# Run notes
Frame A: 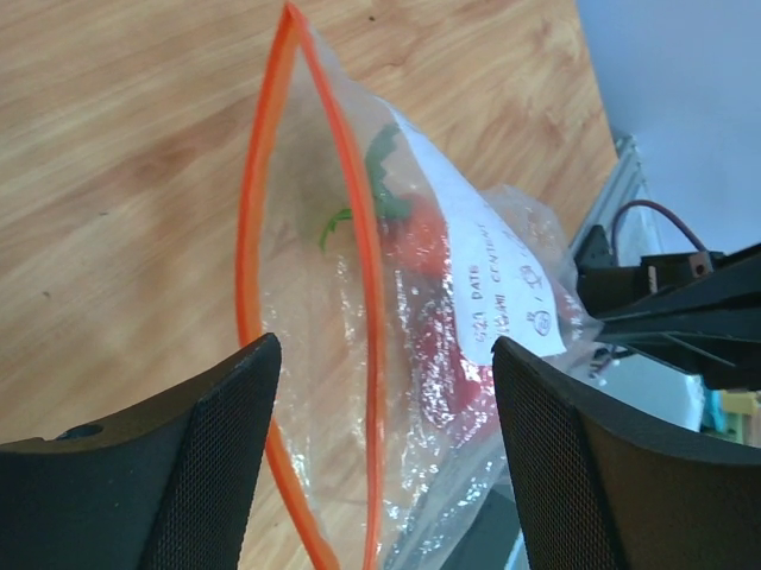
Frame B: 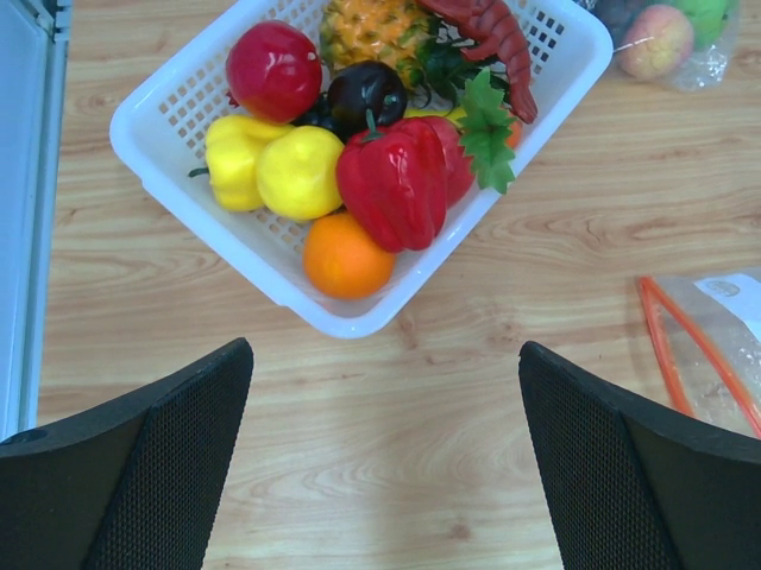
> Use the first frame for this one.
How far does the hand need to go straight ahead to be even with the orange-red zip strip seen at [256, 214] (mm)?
100 millimeters
